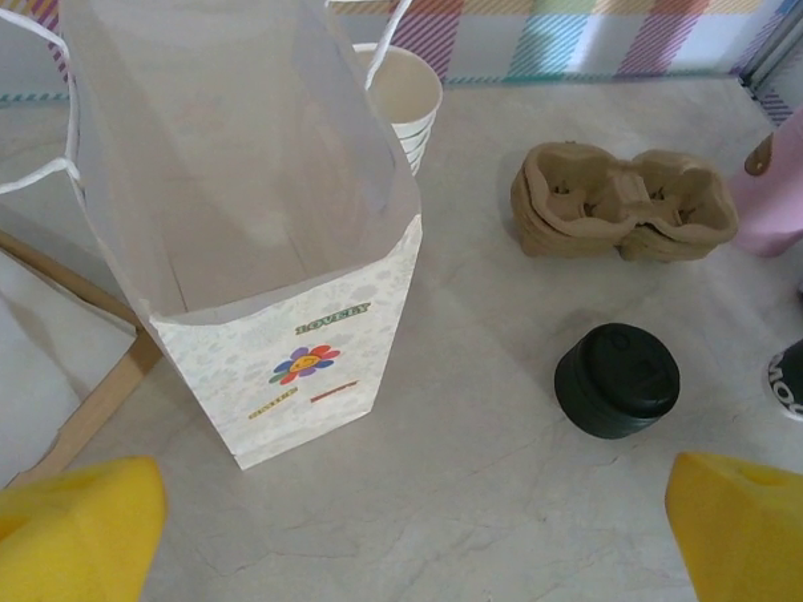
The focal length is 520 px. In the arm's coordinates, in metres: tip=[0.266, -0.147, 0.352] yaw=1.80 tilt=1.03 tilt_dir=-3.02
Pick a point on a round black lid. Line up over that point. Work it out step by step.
Round black lid: at (632, 370)
Going straight down, the gripper lands at: (324, 584)
Offset right in the image ≈ 0.230 m
Offset up in the image ≈ 0.149 m
Image right, in the arm's axes = (cos(yaw), sin(yaw)) = (cos(1.80), sin(1.80)) = (-0.227, 0.974)
Image up, in the arm's axes = (-sin(yaw), cos(yaw)) = (-0.974, -0.227)
Move = offset right · image right + offset up · image up = 0.230 · (-0.227, 0.974) + 0.149 · (-0.974, -0.227) = (-0.197, 0.190) m
Target = tip + move = (0.266, -0.147) + (-0.197, 0.190) = (0.069, 0.043) m
Length of the move = √((-0.197)² + 0.190²) = 0.274 m
Lined up before the move (within 0.02 m)? 0.274 ≥ 0.02, so no
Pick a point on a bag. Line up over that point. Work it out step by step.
Bag: at (247, 190)
Going straight down, the gripper lands at: (324, 584)
Offset right in the image ≈ -0.095 m
Offset up in the image ≈ 0.295 m
Image right, in the arm's axes = (cos(yaw), sin(yaw)) = (cos(1.80), sin(1.80)) = (-0.227, 0.974)
Image up, in the arm's axes = (-sin(yaw), cos(yaw)) = (-0.974, -0.227)
Move = offset right · image right + offset up · image up = -0.095 · (-0.227, 0.974) + 0.295 · (-0.974, -0.227) = (-0.266, -0.159) m
Target = tip + move = (0.266, -0.147) + (-0.266, -0.159) = (0.000, -0.306) m
Length of the move = √((-0.266)² + (-0.159)²) = 0.310 m
Lined up before the move (within 0.02 m)? 0.310 ≥ 0.02, so no
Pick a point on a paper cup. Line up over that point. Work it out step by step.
Paper cup: at (407, 85)
Going straight down, the gripper lands at: (324, 584)
Offset right in the image ≈ 0.025 m
Offset up in the image ≈ 0.315 m
Image right, in the arm's axes = (cos(yaw), sin(yaw)) = (cos(1.80), sin(1.80)) = (-0.227, 0.974)
Image up, in the arm's axes = (-sin(yaw), cos(yaw)) = (-0.974, -0.227)
Move = offset right · image right + offset up · image up = 0.025 · (-0.227, 0.974) + 0.315 · (-0.974, -0.227) = (-0.312, -0.047) m
Target = tip + move = (0.266, -0.147) + (-0.312, -0.047) = (-0.046, -0.194) m
Length of the move = √((-0.312)² + (-0.047)²) = 0.316 m
Lined up before the move (within 0.02 m)? 0.316 ≥ 0.02, so no
